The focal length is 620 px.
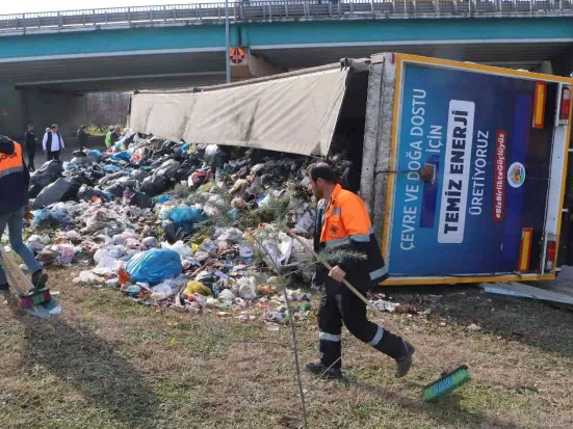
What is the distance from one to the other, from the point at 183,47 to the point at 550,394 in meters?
27.5

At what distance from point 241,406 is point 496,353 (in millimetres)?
2092

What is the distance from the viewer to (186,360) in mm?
4183

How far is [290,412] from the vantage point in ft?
11.7

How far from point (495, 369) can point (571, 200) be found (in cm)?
289

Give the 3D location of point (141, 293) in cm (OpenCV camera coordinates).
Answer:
(-131, 72, 557)

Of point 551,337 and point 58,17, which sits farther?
point 58,17

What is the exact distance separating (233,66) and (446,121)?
25.0 metres

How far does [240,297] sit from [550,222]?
3.13 meters

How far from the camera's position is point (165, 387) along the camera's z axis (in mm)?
3774

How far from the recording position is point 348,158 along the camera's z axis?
7.48 meters

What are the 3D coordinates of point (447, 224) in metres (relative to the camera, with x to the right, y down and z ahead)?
(1.48, 0.10, 5.84)

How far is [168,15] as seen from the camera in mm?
28732

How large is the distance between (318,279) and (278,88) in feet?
14.5

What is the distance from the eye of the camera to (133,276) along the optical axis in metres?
5.81

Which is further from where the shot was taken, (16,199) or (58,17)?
(58,17)

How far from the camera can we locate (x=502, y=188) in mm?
6051

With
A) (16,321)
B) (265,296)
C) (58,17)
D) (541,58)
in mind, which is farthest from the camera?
(541,58)

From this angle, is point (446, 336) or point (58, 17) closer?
point (446, 336)

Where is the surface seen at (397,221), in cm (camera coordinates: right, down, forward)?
(99, 7, 562)

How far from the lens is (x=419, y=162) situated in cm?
564

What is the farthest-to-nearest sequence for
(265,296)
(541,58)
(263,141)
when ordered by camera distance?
1. (541,58)
2. (263,141)
3. (265,296)

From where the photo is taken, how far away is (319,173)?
389 cm
